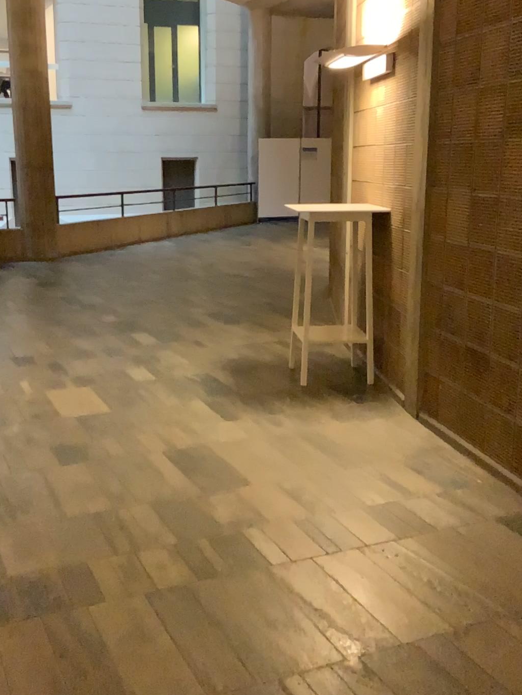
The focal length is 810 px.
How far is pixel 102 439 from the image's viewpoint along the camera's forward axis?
4.36 meters

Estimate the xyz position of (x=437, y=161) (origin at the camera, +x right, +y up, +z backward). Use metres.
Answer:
(0.94, 1.00, -4.36)

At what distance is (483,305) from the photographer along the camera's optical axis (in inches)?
156

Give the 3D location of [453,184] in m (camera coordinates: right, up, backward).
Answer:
(0.99, 0.84, -4.20)

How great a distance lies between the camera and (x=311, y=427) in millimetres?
4604

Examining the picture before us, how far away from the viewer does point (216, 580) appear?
296 cm

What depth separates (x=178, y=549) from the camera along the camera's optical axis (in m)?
3.17

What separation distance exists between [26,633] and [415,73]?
3.49 meters

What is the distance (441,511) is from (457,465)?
1.90ft

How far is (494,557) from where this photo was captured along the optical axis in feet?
10.3

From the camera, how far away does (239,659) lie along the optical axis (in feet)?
8.19

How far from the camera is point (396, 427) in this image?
4.64 m

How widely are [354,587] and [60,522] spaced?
4.10 ft

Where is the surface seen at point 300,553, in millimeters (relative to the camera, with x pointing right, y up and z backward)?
(152, -793, -3163)

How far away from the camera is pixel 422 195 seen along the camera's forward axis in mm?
4561
